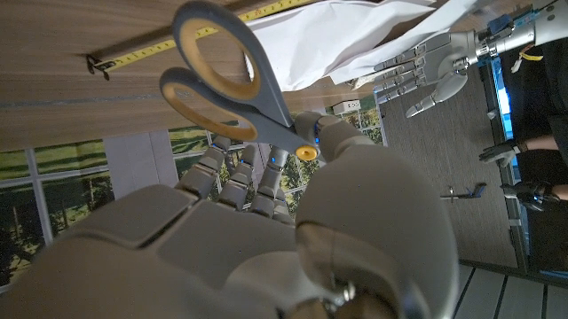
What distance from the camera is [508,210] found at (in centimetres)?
156.6

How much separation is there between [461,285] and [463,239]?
392 mm

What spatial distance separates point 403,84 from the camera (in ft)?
1.635

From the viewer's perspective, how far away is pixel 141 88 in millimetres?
328

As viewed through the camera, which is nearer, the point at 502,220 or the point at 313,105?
the point at 313,105

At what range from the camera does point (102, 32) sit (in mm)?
202

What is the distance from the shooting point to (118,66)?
9.37 inches

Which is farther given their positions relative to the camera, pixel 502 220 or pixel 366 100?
pixel 502 220

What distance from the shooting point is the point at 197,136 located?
0.654m

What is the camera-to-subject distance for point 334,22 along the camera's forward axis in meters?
0.288

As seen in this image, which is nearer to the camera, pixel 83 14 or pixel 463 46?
pixel 83 14

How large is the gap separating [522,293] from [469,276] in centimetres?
29.5

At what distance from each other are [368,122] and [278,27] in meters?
1.044

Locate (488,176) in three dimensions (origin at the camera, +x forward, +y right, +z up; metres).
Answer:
(1.617, 1.645, -0.080)

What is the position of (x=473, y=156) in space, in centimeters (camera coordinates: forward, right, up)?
(166.3, 156.4, 7.7)

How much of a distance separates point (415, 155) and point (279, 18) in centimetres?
218.0

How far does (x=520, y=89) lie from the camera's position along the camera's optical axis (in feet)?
4.491

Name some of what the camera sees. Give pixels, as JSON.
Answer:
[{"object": "scissors", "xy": [237, 81]}]
